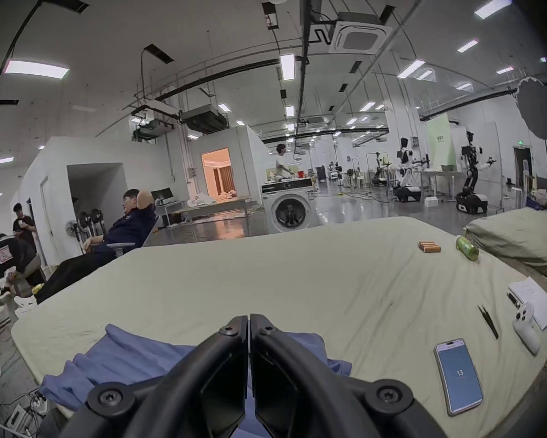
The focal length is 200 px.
Along the optical axis, the spot at x=396, y=132 is offset behind the spot at x=193, y=322 by 5.28 m.
In this image, the depth of the spot at x=384, y=351 is roughly 0.28 m.
The camera sees the spot at x=137, y=78 at a depth of 4.35 m.
Depth comparison of the spot at x=158, y=98 and the spot at x=339, y=324: the farther is the spot at x=158, y=98.
The depth of the spot at x=372, y=212 is 3.74 m.
